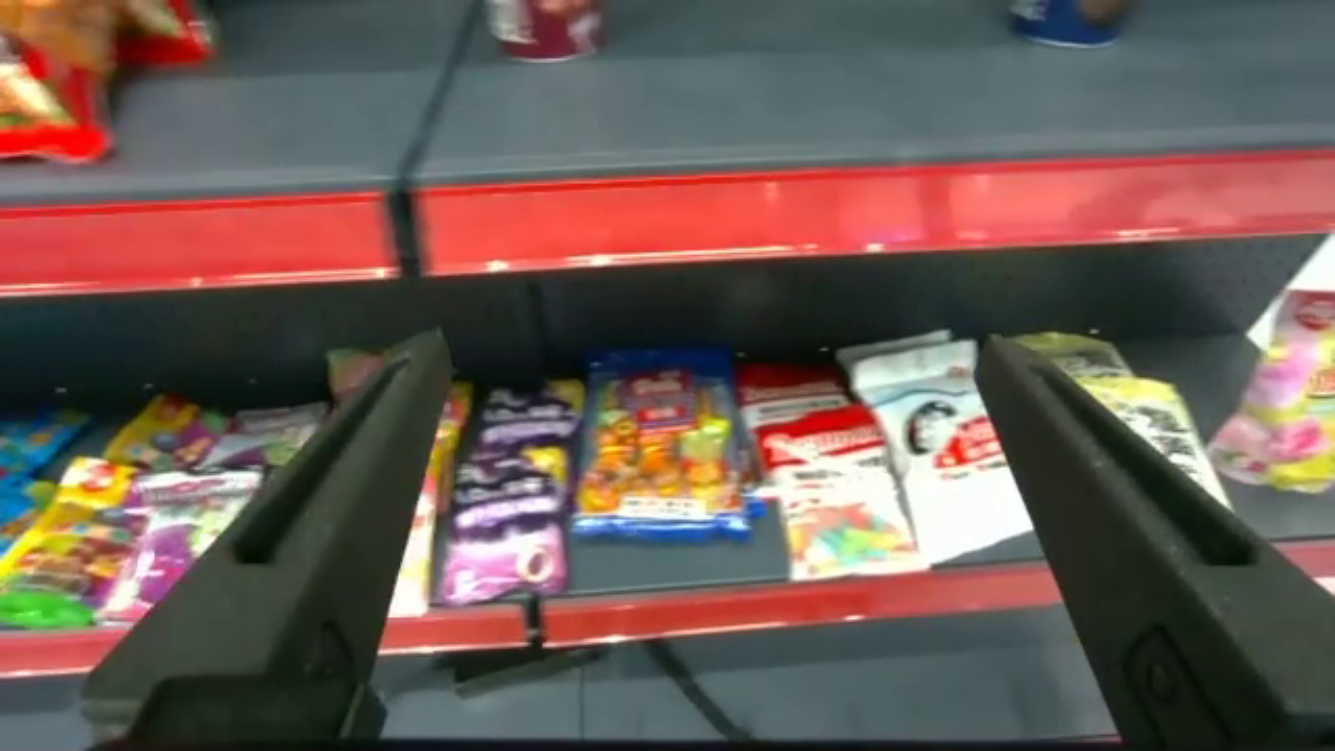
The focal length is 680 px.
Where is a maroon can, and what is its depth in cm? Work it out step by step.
Location: (553, 34)
Edge pixels: (493, 30), (601, 30)
Apparent size = 601 - 493 = 108 px
True size ≈ 6.6 cm
Depth = focal length · true size / apparent size = 680 · 6.6 / 108 = 41.6 cm
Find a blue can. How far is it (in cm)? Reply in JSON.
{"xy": [1091, 32], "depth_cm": 41.1}
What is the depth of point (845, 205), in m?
0.314
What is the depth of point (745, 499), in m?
0.644
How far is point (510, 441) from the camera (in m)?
0.702
